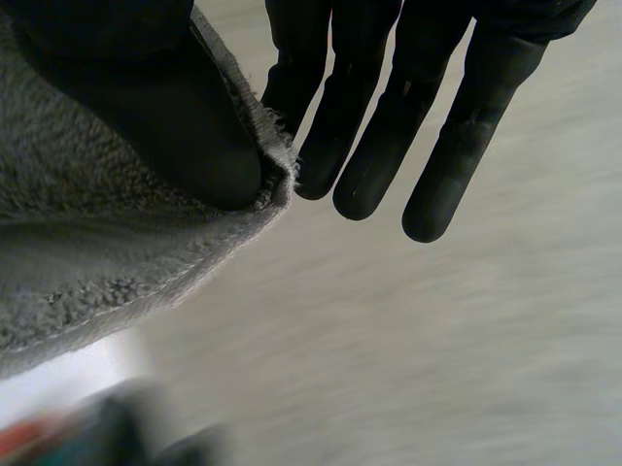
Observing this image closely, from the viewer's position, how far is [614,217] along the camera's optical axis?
566 mm

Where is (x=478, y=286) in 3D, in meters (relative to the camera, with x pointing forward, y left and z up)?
(0.573, -0.257, -0.086)

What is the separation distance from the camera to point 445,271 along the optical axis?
57.1 centimetres

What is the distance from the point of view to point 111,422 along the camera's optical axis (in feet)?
0.986

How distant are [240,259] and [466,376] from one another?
0.388 metres

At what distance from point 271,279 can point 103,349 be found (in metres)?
0.280

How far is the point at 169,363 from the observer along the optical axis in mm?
582

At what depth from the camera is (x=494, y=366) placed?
1.921 feet

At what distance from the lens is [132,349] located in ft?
1.904

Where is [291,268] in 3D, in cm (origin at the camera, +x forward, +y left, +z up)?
(57.0, 2.4, -5.7)

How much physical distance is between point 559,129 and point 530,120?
0.045 meters

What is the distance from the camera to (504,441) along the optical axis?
0.594 m

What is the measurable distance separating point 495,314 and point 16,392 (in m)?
0.627

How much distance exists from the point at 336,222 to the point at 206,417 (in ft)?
1.192

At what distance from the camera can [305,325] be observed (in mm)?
578

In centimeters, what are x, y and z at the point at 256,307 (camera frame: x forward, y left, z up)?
(57.5, 7.7, -11.6)

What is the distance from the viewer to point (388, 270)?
571 millimetres

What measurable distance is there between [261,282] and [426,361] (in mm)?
278
